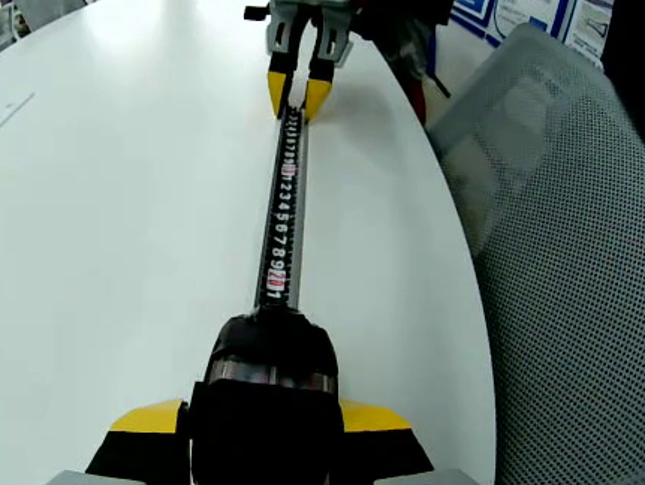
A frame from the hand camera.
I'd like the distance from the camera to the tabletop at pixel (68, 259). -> 6.8 inches.
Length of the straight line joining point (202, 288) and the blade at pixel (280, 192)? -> 3.6 inches.
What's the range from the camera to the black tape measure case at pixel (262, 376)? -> 3.2 inches.
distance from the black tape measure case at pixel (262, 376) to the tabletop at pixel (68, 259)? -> 7.5 inches.
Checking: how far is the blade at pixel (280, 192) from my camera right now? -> 9.2 inches.
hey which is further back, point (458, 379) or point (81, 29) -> Point (81, 29).
